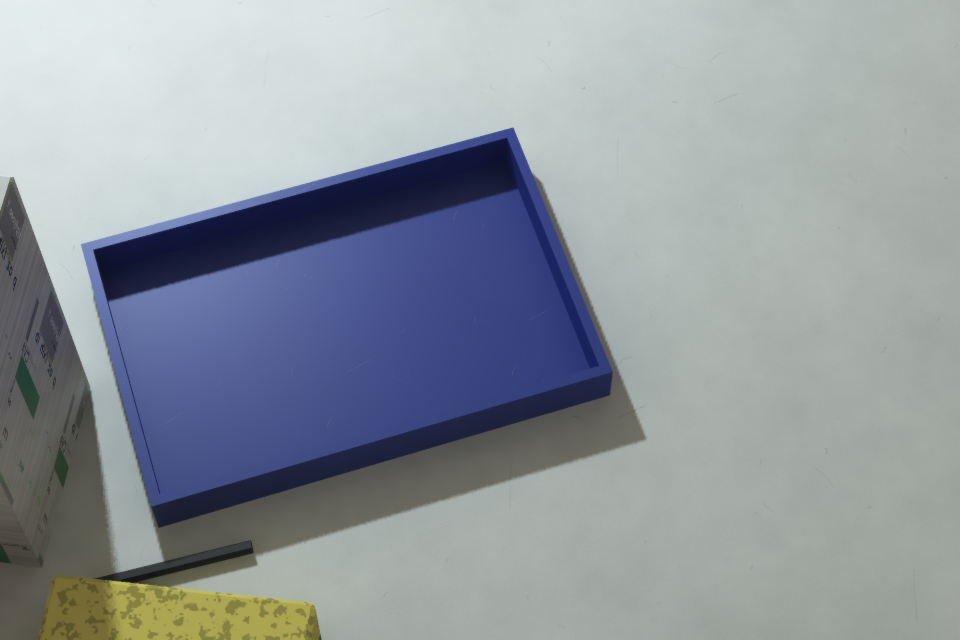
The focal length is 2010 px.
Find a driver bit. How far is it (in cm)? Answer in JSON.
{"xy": [182, 563], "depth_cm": 84.4}
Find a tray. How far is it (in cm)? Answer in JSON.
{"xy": [342, 325], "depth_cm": 90.3}
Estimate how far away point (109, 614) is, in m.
0.801
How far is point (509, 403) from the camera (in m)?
0.864
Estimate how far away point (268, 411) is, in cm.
88.2
